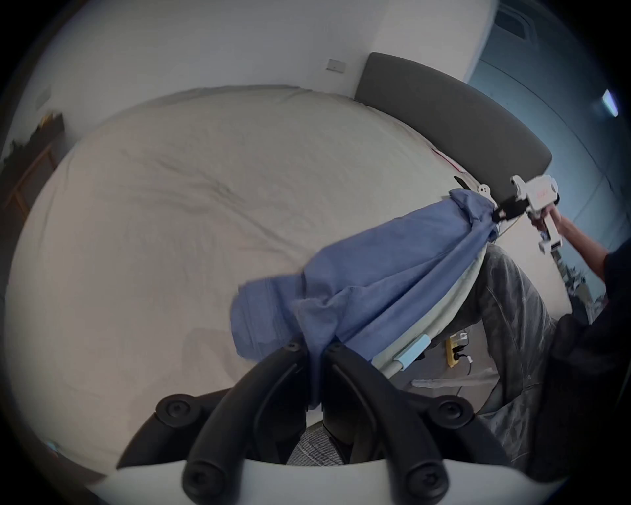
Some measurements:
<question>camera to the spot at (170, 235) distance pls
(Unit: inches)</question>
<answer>7.3</answer>
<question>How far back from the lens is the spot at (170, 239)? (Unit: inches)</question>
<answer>7.2</answer>
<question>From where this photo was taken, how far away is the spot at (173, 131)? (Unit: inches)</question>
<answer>13.2</answer>
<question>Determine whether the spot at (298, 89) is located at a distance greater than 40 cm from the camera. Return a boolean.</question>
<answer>True</answer>
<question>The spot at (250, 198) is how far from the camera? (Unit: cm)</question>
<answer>25.2</answer>
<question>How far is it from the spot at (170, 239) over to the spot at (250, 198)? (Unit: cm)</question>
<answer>12.4</answer>
